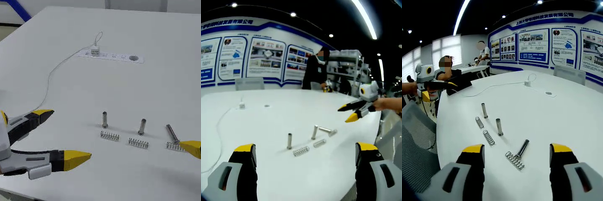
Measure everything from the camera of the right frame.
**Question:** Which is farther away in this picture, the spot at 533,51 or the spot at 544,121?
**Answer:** The spot at 533,51.

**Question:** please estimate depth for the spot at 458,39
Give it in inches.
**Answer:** Approximately 128.5 inches.

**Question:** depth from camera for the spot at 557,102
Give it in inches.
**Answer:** Approximately 14.7 inches.

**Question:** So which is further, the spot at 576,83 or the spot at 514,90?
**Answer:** The spot at 576,83.

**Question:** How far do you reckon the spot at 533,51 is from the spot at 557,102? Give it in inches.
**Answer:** Approximately 94.3 inches.

